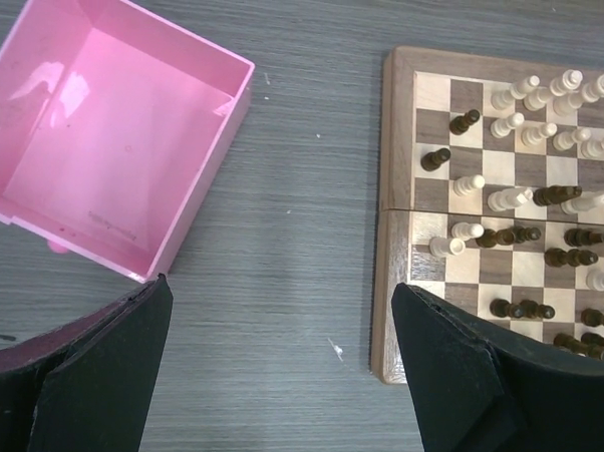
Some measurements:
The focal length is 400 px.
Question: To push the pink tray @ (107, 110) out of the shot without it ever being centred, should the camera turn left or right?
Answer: Right.

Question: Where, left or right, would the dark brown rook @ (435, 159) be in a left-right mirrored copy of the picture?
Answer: Left.

